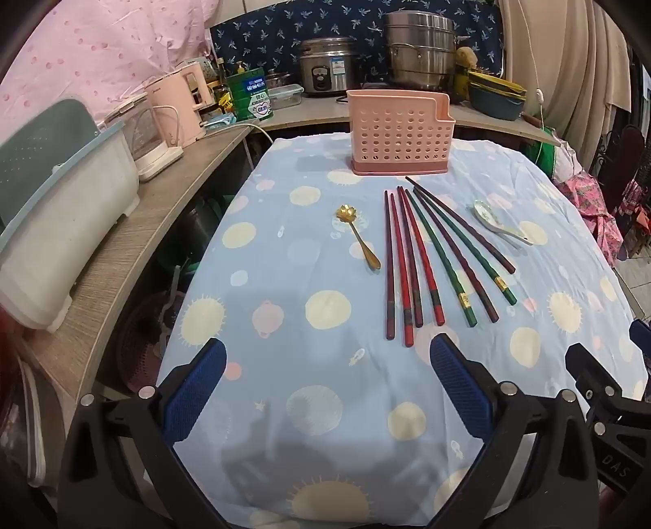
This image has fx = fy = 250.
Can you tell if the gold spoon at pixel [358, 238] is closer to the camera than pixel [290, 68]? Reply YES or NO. YES
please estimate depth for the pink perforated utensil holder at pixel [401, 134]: Roughly 14.3 inches
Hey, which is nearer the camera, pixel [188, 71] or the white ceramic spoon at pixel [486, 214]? The white ceramic spoon at pixel [486, 214]
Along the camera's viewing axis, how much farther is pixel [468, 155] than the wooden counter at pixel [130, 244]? Roughly 6.0 inches
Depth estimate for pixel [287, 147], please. Roughly 21.1 inches
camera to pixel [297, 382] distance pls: Roughly 8.2 inches
